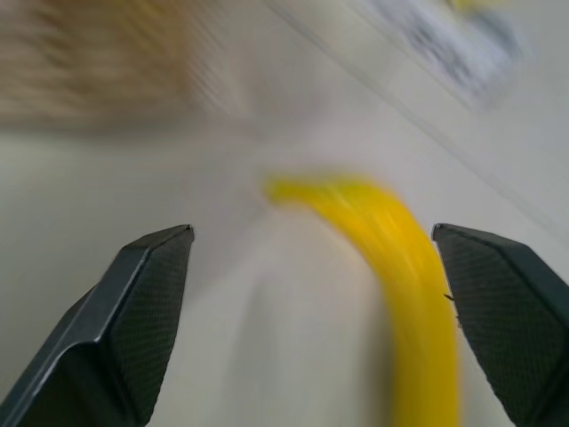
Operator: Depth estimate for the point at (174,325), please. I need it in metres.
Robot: 0.09 m.
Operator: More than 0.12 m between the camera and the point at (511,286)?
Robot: No.
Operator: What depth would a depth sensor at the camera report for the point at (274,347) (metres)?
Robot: 0.15 m.
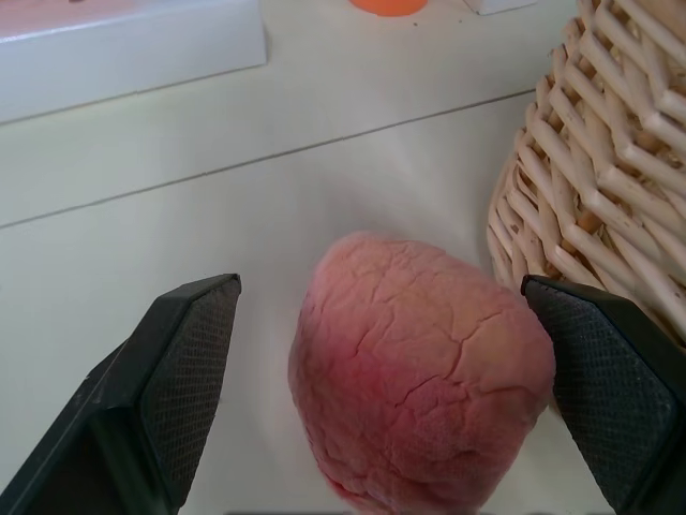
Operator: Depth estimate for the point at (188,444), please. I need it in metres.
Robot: 0.07 m.
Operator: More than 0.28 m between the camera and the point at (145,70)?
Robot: No.
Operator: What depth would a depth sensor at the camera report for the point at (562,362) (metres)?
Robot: 0.08 m.
